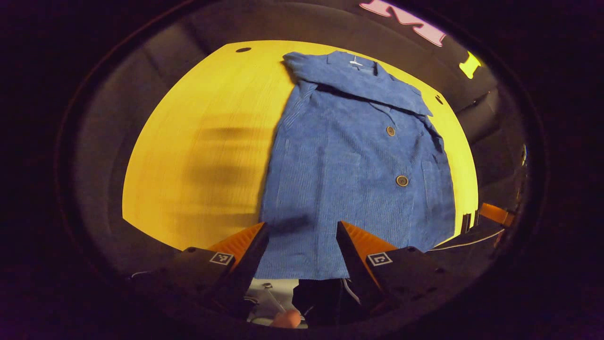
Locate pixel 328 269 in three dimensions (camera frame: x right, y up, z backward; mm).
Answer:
(35, -144, -159)

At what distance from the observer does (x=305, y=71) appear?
0.802 ft

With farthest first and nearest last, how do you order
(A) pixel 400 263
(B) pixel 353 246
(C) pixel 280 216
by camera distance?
(C) pixel 280 216 → (B) pixel 353 246 → (A) pixel 400 263

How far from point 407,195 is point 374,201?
61 mm

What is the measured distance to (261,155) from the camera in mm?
204

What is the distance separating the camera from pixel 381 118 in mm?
245

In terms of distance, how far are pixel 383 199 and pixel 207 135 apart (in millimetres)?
288

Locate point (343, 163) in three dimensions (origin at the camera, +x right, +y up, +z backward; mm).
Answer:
(59, 17, -205)

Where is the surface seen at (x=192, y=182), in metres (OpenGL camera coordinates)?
(-0.161, -0.015, -0.179)

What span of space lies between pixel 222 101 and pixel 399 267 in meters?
0.342

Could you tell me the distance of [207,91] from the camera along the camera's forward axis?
0.775 feet

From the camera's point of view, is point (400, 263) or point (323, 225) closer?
point (400, 263)

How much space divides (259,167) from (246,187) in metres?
0.035

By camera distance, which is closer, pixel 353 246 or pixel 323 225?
pixel 353 246

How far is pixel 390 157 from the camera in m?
0.206

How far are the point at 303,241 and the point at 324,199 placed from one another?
65 millimetres

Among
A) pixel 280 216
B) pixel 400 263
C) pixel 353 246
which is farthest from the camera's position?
pixel 280 216

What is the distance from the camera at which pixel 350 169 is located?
7.99 inches

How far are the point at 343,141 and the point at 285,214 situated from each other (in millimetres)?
143

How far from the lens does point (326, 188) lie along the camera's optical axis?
0.192 meters

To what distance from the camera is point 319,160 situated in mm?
204

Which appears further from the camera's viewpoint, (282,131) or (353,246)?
(282,131)

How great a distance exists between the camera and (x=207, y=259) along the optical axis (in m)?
0.065
